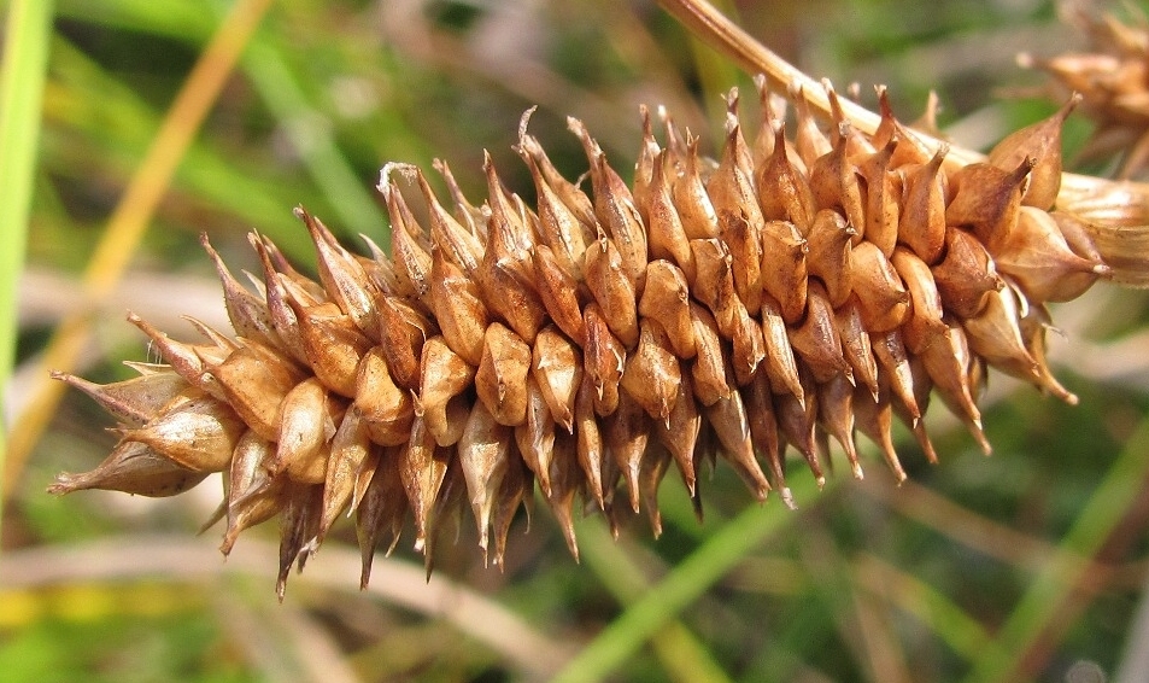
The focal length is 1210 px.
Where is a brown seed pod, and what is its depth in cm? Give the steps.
Location: (617, 328)
Opposite edges: (52, 489), (1132, 219)
Size in the image = √((1132 - 52)² + (489 - 219)²) = 1113 px
Actual size ≈ 3.2 cm
Depth = focal length · actual size / size in the image = 1210 · 3.2 / 1113 = 3.5 cm
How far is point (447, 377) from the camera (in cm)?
3.4
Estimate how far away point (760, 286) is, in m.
0.034
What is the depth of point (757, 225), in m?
0.035
